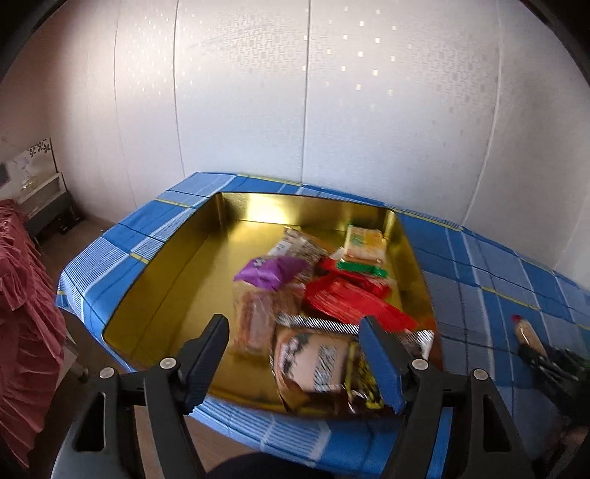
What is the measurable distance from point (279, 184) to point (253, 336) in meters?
0.375

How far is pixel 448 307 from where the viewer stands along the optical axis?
231 mm

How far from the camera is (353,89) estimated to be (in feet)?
1.122

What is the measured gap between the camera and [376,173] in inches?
17.06

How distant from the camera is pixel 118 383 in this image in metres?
0.054

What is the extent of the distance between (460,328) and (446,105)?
1.293 ft

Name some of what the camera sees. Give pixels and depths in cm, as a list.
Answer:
- gold tin (177, 269): 25.4 cm

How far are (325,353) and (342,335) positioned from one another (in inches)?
0.78

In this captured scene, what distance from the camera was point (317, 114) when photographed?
401 mm

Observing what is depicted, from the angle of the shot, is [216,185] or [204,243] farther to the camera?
[216,185]

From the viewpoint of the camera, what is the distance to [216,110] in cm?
46.3

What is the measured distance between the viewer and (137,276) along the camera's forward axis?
0.605 ft

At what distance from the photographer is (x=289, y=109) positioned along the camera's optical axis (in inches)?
16.29

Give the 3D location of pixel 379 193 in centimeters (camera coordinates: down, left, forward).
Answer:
(-13.6, -18.9, 45.6)

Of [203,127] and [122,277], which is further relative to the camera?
[203,127]

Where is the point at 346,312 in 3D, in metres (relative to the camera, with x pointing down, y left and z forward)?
(0.051, -0.048, 0.198)

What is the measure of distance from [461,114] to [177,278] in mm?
557

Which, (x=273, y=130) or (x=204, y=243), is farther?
(x=273, y=130)
